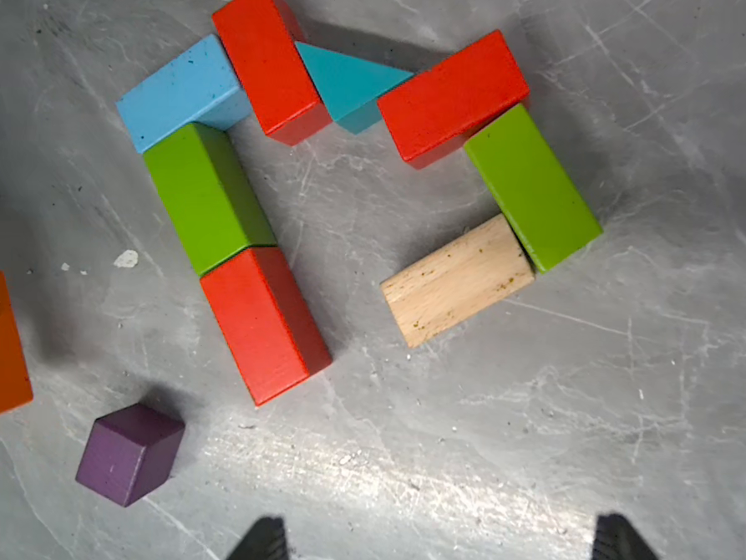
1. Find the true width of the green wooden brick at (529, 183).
2.9 cm
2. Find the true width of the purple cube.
4.0 cm
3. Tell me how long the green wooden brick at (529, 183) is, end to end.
5.9 cm
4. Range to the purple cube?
25.5 cm
